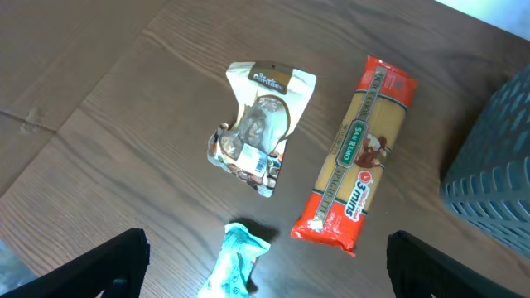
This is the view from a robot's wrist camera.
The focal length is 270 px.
<question>If I tell someone standing where the camera is to look right of the spaghetti packet at (330, 223) to find the teal packet at (243, 247), is that correct advice?</question>
<answer>no</answer>
<question>To line the teal packet at (243, 247) up horizontally with the spaghetti packet at (330, 223) in the image, which way should it not slide, right or left?</question>
<answer>left</answer>
